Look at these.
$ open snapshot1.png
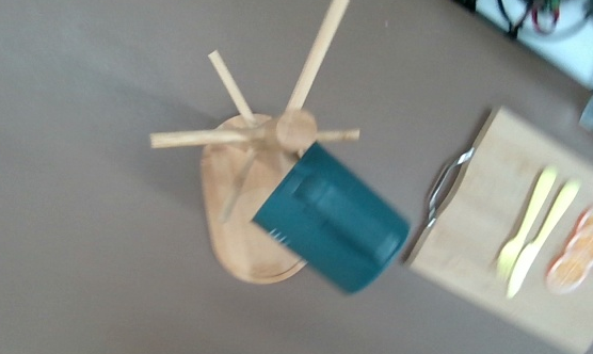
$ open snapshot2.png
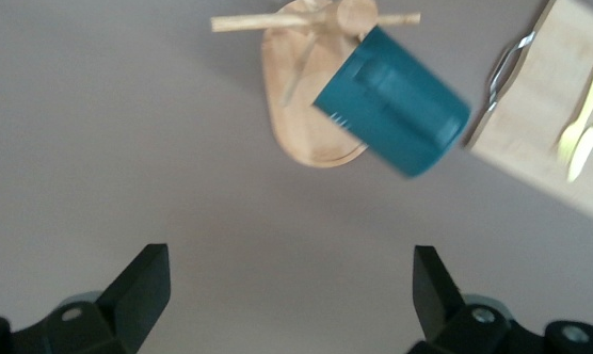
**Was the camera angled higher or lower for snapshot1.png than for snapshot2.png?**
higher

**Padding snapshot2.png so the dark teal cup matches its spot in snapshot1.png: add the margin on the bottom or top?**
top

